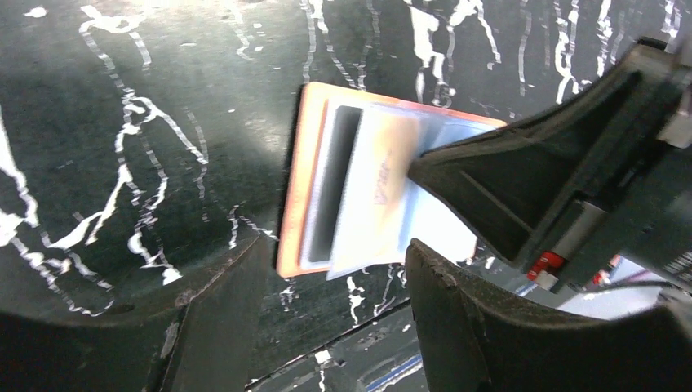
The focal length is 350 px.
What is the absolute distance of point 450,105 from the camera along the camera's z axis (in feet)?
0.73

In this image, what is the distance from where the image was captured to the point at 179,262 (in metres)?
0.17

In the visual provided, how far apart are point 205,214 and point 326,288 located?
9.2cm

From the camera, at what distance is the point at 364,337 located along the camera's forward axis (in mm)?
260

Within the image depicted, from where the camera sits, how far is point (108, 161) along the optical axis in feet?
0.46

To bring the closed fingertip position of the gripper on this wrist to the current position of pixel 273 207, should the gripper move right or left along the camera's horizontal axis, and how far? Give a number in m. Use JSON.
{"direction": "left", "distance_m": 0.032}

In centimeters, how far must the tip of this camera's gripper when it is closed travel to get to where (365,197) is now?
5.2

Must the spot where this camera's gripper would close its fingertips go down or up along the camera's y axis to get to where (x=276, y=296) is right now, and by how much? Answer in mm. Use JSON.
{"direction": "down", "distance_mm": 39}

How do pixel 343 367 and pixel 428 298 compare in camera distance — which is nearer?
pixel 428 298

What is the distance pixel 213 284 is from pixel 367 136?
0.371 ft

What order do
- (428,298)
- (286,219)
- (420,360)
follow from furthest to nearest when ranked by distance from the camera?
(420,360), (286,219), (428,298)

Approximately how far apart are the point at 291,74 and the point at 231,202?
0.07 meters

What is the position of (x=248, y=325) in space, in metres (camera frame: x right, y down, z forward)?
(-0.031, 0.043, 0.120)

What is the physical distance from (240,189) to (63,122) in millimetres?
73

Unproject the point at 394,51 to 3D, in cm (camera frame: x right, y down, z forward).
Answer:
(3.0, -8.0, 18.9)

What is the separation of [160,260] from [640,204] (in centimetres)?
19.3

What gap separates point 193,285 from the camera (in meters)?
0.09

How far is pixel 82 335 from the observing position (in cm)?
4.4

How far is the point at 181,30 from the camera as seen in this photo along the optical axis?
0.14 m

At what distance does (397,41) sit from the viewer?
188mm

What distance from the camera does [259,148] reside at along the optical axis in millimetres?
170

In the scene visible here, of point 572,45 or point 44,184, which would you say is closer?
point 44,184

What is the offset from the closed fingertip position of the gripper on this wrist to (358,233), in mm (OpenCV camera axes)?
(13, 2, 56)

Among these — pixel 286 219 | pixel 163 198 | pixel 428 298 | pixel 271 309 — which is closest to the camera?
pixel 428 298

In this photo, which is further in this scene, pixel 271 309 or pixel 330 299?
pixel 330 299

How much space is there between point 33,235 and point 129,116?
6.0 cm

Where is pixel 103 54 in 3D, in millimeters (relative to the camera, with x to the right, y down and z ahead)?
(-87, -54, 129)
